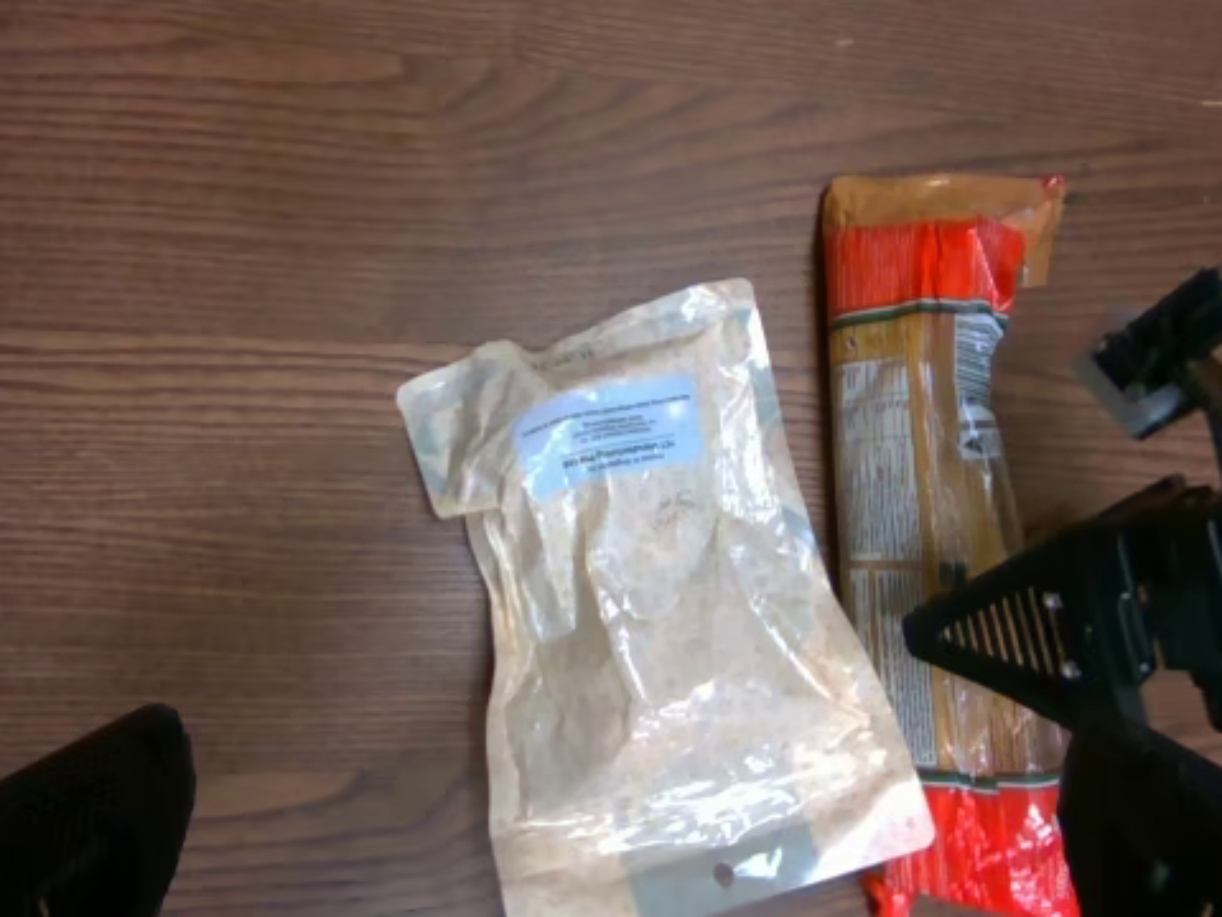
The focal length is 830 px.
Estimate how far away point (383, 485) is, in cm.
32.0
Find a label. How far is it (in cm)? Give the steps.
Pixel: (617, 429)
Opposite edges: (519, 454), (697, 410)
Size in pixels = sqrt((697 - 519)**2 + (454 - 410)**2) = 183 px
True size ~ 7.2 cm
Distance from the camera = focal length * true size / size in pixels = 830 * 7.2 / 183 = 32.7 cm
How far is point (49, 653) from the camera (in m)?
0.29
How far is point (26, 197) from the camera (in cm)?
30.8
